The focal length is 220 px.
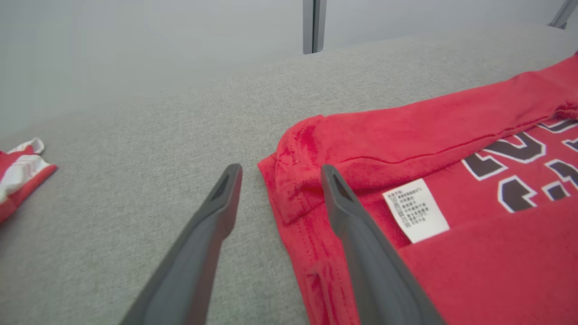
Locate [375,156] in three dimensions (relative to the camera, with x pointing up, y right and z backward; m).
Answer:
(-0.001, 0.062, -0.155)

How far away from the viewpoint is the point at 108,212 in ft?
0.516

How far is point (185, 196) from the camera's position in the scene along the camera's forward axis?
16.2 cm

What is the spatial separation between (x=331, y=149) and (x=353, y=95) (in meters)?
0.107

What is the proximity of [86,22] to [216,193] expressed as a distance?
61.6 centimetres

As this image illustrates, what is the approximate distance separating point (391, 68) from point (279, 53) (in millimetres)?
423

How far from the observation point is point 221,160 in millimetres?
183

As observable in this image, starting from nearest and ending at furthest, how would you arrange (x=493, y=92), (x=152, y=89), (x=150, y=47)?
1. (x=493, y=92)
2. (x=150, y=47)
3. (x=152, y=89)

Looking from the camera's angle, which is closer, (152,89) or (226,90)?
(226,90)

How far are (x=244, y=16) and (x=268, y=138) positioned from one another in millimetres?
473

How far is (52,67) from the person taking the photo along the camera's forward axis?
0.475 metres

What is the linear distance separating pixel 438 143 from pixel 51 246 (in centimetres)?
28.6

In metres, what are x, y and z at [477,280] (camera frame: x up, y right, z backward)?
(-0.062, 0.094, -0.104)

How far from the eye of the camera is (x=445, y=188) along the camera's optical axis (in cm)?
14.7

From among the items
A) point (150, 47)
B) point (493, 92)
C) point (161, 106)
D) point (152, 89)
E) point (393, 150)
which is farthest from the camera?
point (152, 89)

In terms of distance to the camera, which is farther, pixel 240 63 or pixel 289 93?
pixel 240 63

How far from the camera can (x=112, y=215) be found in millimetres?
156

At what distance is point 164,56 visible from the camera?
536 mm

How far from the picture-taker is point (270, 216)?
5.76 inches

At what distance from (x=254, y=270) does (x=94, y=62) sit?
640 mm

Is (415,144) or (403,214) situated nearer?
(403,214)

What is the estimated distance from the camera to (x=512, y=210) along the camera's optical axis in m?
0.132

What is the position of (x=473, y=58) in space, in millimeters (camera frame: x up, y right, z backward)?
(128, 241, -278)
